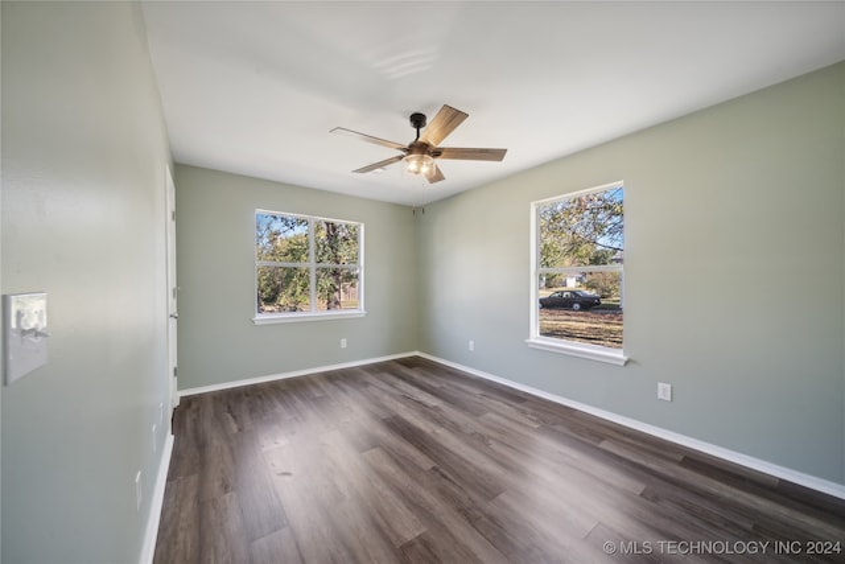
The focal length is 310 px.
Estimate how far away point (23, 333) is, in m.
0.501
